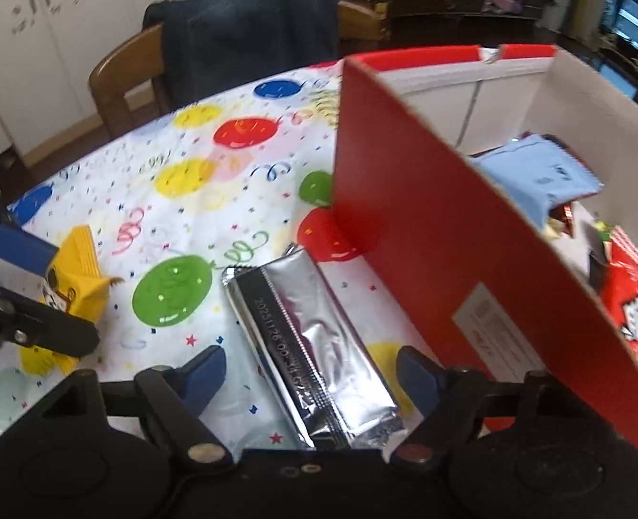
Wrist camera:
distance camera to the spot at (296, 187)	23.8 centimetres
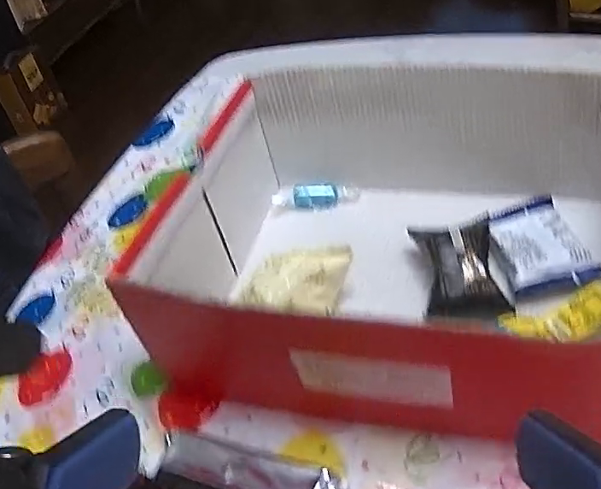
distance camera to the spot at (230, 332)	31.3 centimetres
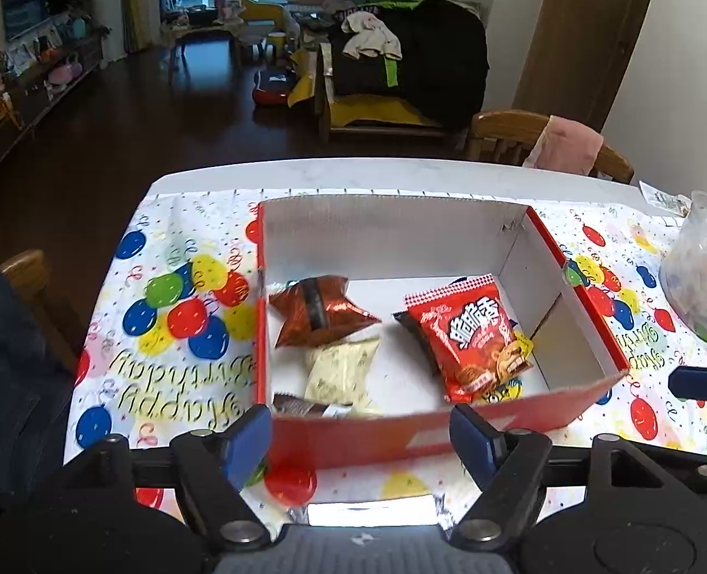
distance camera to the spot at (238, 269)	43.9 centimetres
